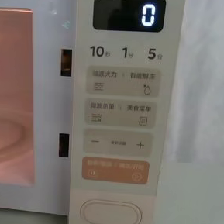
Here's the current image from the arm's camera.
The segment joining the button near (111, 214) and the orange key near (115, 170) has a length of 4.6 centimetres.
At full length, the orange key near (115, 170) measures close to 5.8 centimetres.
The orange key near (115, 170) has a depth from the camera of 27.2 centimetres.
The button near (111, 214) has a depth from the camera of 28.9 centimetres.
